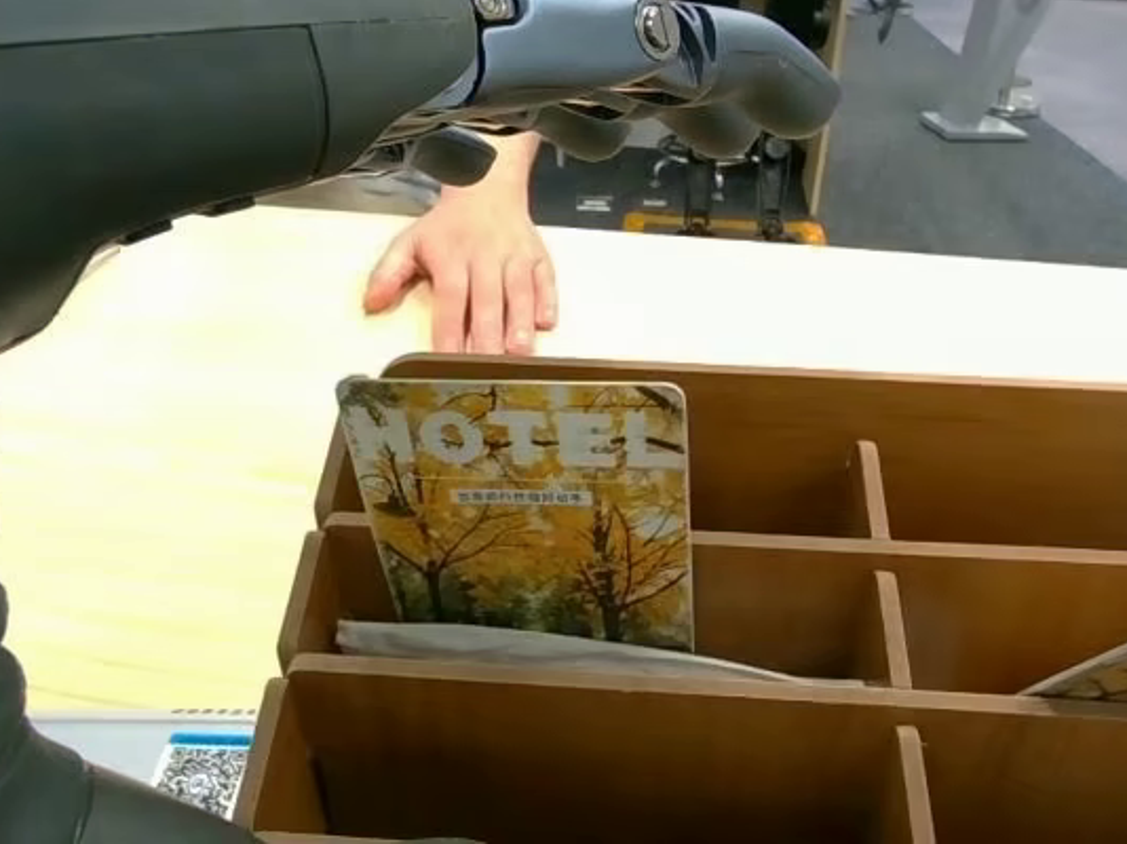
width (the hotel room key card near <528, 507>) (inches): 1.9
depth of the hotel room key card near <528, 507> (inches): 5.4
